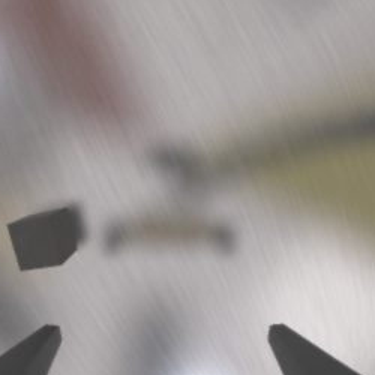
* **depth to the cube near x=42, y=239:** 132 millimeters
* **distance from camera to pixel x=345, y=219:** 168 millimeters
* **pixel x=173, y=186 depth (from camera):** 160 millimeters
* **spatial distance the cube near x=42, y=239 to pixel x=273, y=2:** 195 millimeters
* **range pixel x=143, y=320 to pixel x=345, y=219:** 146 millimeters
